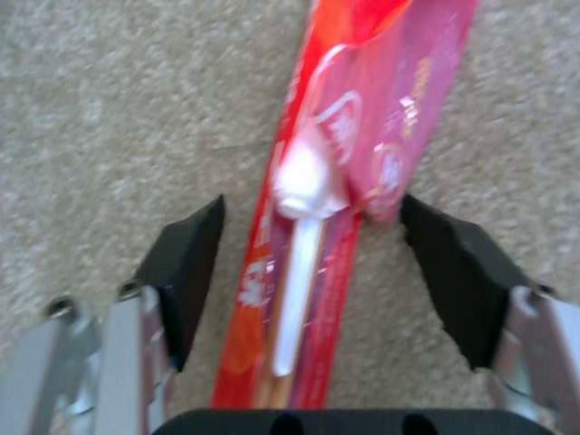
Find the real distance, not the image one, between the spot at pixel x=551, y=128 and the packet at x=314, y=241.
Options: 99 millimetres | 164 millimetres
=> 99 millimetres
Is the distance from the camera to the spot at pixel x=83, y=151 smaller than the distance from the camera to the spot at pixel x=551, y=128?
Options: Yes | No
=> No
how far away is the packet at x=314, y=241 from the camera in this shot
Options: 263 millimetres | 177 millimetres | 390 millimetres | 120 millimetres
=> 120 millimetres
